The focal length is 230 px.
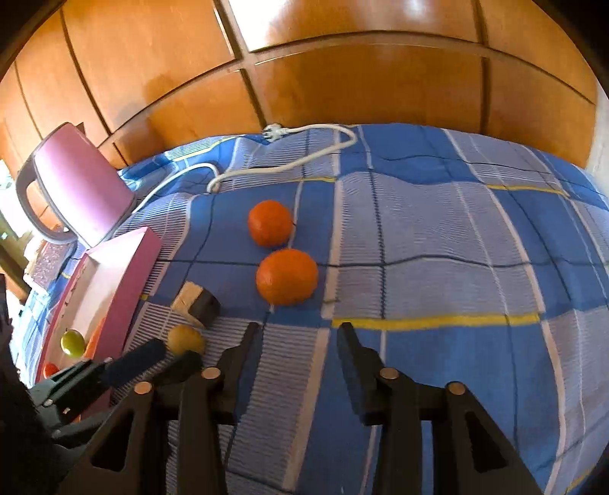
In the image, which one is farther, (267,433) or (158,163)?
(158,163)

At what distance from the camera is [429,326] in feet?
0.413

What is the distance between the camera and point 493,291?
12.4cm

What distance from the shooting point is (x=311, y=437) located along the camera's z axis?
0.337 feet

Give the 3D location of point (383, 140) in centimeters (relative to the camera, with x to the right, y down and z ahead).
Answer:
(11.0, -16.5, 26.2)

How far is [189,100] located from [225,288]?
0.370 metres

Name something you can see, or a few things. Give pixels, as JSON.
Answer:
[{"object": "pink kettle", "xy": [82, 190]}]

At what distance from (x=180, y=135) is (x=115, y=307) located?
372 millimetres

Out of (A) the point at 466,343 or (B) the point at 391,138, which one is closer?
(A) the point at 466,343

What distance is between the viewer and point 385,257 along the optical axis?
0.166m

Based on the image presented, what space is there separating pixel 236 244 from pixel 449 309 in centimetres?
18.6

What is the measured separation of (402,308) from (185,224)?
24.4 cm

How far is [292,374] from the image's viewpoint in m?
0.131

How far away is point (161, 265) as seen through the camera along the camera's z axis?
22.3cm

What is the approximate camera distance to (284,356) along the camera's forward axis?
0.456 ft

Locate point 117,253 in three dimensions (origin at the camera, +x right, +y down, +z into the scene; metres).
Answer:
(-0.246, -0.017, 0.247)

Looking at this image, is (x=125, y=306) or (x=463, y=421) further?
(x=125, y=306)

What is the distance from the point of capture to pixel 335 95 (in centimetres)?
29.1
